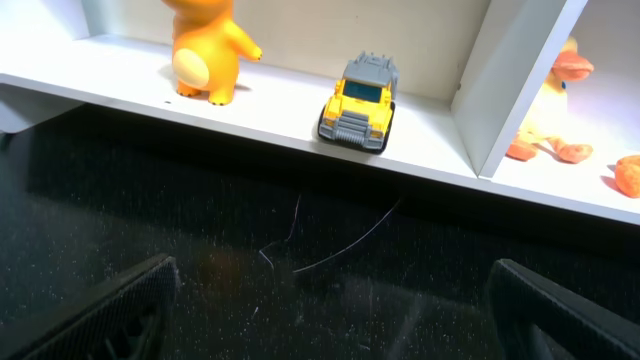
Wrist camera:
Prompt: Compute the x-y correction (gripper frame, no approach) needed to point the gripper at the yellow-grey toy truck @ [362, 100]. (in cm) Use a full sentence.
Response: Depth aside, aligning with the yellow-grey toy truck @ [362, 100] needs a move of 2.8 cm to the right and 1.3 cm up.

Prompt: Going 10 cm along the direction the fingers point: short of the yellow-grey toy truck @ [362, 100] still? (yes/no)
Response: Yes.

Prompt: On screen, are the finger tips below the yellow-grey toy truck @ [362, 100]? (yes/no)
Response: Yes.

